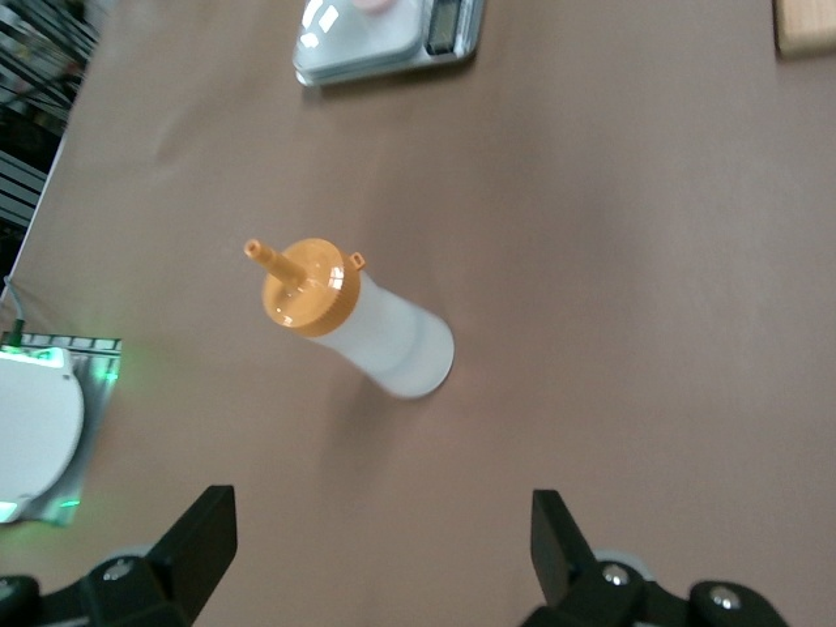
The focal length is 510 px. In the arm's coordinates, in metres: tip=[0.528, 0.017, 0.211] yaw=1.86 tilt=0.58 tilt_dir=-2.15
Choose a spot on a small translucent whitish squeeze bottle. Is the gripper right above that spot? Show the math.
Small translucent whitish squeeze bottle: pixel (320, 294)
Where the gripper would land: (524, 488)
Error right in the image ≈ -0.067 m
Error up in the image ≈ 0.100 m
Image right, in the arm's axes = (cos(yaw), sin(yaw)) = (cos(1.86), sin(1.86)) = (-0.285, 0.958)
Image up, in the arm's axes = (-sin(yaw), cos(yaw)) = (-0.958, -0.285)
Move = error right × image right + error up × image up = -0.067 × (-0.285, 0.958) + 0.100 × (-0.958, -0.285) = (-0.077, -0.093) m
Target = tip + move = (0.528, 0.017) + (-0.077, -0.093) = (0.451, -0.076) m
Distance to move = √((-0.077)² + (-0.093)²) = 0.121 m
Lined up (within 0.02 m)? 0.121 ≥ 0.02, so no
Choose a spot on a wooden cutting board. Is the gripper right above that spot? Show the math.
Wooden cutting board: pixel (805, 22)
Where the gripper would land: (524, 488)
Error right in the image ≈ 0.229 m
Error up in the image ≈ 0.316 m
Image right, in the arm's axes = (cos(yaw), sin(yaw)) = (cos(1.86), sin(1.86)) = (-0.285, 0.958)
Image up, in the arm's axes = (-sin(yaw), cos(yaw)) = (-0.958, -0.285)
Move = error right × image right + error up × image up = 0.229 × (-0.285, 0.958) + 0.316 × (-0.958, -0.285) = (-0.368, 0.129) m
Target = tip + move = (0.528, 0.017) + (-0.368, 0.129) = (0.160, 0.146) m
Distance to move = √((-0.368)² + 0.129²) = 0.390 m
Lined up (within 0.02 m)? 0.390 ≥ 0.02, so no
